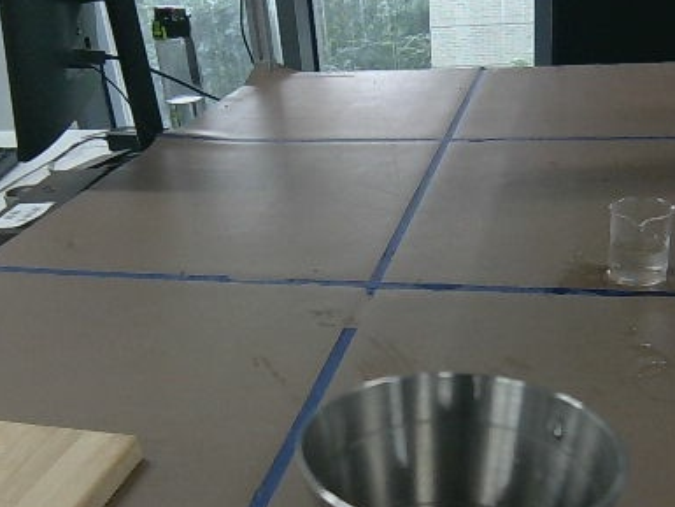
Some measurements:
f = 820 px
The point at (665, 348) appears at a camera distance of 551 mm.
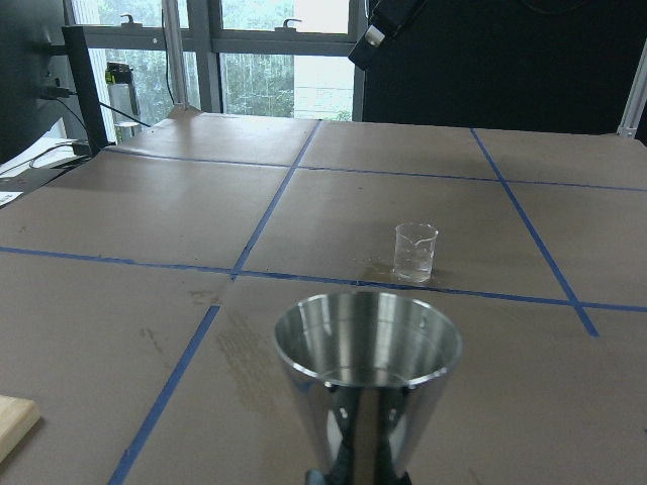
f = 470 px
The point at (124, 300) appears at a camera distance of 516 mm.
